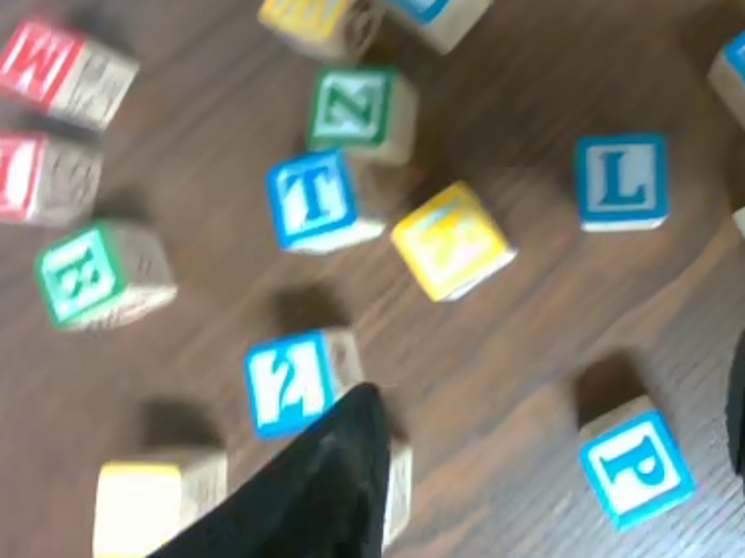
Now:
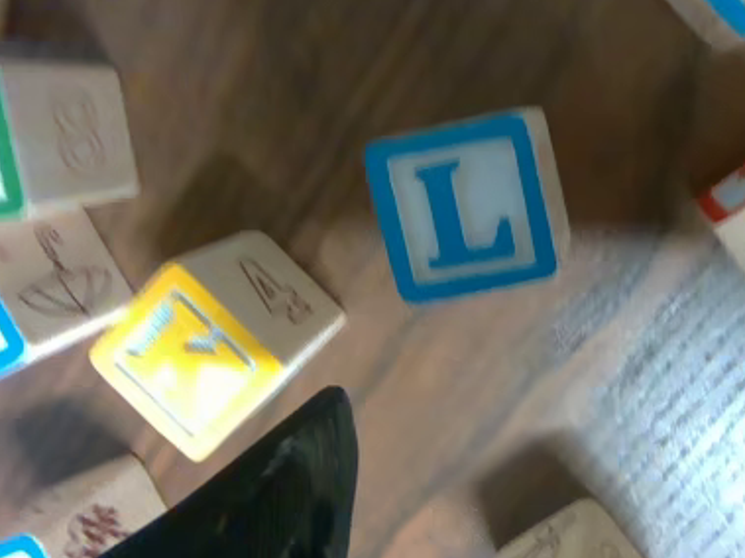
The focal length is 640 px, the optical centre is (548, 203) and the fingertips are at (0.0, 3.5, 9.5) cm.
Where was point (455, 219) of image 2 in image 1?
[616, 180]
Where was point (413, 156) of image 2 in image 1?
[601, 146]
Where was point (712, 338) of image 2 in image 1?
[734, 299]
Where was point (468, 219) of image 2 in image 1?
[623, 181]
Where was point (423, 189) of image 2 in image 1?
[602, 164]
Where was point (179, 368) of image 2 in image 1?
[446, 241]
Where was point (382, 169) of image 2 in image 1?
[583, 151]
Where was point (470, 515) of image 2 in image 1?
[566, 401]
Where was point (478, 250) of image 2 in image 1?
[626, 198]
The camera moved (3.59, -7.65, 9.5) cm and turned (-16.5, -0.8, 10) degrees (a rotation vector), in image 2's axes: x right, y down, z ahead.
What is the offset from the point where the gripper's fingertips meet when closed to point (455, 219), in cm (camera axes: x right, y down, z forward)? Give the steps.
Same point in image 1: (616, 180)
Lens distortion: small
Corrected for the turn = (616, 180) rotated by (16.5, 0.8, -10) degrees = (607, -24)
Parallax in y = -24 - 219 = -243 px
Pixels from centre = -24 - 203 = -227 px
Depth = (focal length × move down - pixels from centre × move ahead) / parallax = (640 × (-7.65) - (-227) × 9.5) / (-243) = (-4896 - (-2156.5)) / (-243) = -2739.5 / (-243) = 11.3 cm
Right of the camera = (x - centre x) × depth / focal length = (455 - 548) × 11.3 / 640 = -1.6 cm
Down from the camera = (y - centre y) × depth / focal length = (219 - 203) × 11.3 / 640 = 0.3 cm
From the fingertips = (right, down, depth) - fingertips = (-1.6, 0.3, 11.3) - (0.0, 3.5, 9.5) = (-1.6, -3.2, 1.8) cm
Between the fingers? no
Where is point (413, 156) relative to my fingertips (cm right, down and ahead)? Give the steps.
Same point in image 1: (601, 146)
Lens distortion: small
Corrected for the turn = (601, 146) rotated by (16.5, 0.8, -10) degrees = (586, -60)
Parallax in y = -60 - 156 = -216 px
Pixels from centre = -60 - 203 = -263 px
Depth = (focal length × move down - pixels from centre × move ahead) / parallax = (640 × (-7.65) - (-263) × 9.5) / (-216) = (-4896 - (-2498.5)) / (-216) = -2397.5 / (-216) = 11.1 cm
Right of the camera = (x - centre x) × depth / focal length = (413 - 548) × 11.1 / 640 = -2.3 cm
Down from the camera = (y - centre y) × depth / focal length = (156 - 203) × 11.1 / 640 = -0.8 cm
From the fingertips = (right, down, depth) - fingertips = (-2.3, -0.8, 11.1) - (0.0, 3.5, 9.5) = (-2.3, -4.3, 1.6) cm
Between the fingers? no
